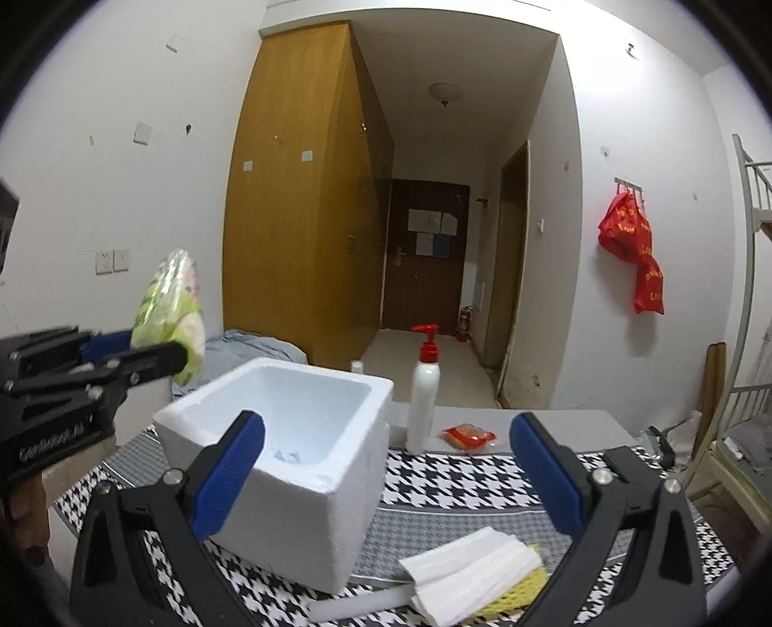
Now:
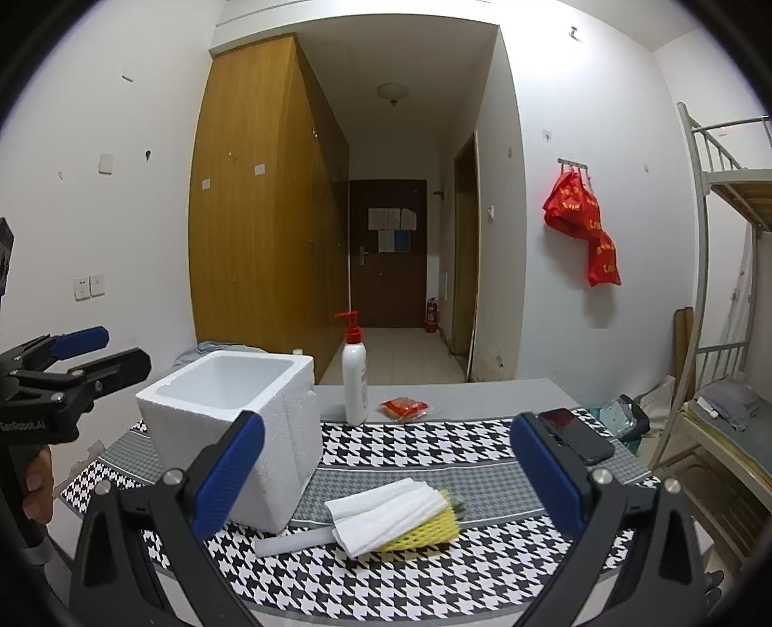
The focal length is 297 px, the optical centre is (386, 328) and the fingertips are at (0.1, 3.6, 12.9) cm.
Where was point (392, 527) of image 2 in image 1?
[485, 593]
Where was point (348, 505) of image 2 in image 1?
[431, 564]
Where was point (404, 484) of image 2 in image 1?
[485, 535]
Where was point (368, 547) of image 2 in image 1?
[460, 618]
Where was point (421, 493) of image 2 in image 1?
[512, 549]
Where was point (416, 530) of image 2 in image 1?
[507, 593]
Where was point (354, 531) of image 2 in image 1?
[442, 599]
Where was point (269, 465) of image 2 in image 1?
[340, 510]
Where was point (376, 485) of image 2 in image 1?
[450, 534]
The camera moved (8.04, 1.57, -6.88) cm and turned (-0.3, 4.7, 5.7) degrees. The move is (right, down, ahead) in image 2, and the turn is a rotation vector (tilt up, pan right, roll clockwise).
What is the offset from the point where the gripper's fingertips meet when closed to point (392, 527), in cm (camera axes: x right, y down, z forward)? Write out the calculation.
Match in image 1: (485, 593)
Lens distortion: too large to triangulate
Depth ≈ 22.8 cm
Right of the camera ≈ 0.5 cm
Down from the camera ≈ 18.3 cm
Offset = (right, down, depth) − fingertips = (0.5, 18.3, 22.8) − (0.1, 3.6, 12.9) = (0.4, 14.7, 9.9) cm
Between the fingers? no
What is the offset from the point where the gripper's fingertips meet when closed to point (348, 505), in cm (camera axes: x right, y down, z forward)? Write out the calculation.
Match in image 1: (431, 564)
Lens distortion: too large to triangulate
Depth ≈ 26.2 cm
Right of the camera ≈ -3.9 cm
Down from the camera ≈ 18.0 cm
Offset = (right, down, depth) − fingertips = (-3.9, 18.0, 26.2) − (0.1, 3.6, 12.9) = (-4.0, 14.4, 13.3) cm
Between the fingers? no
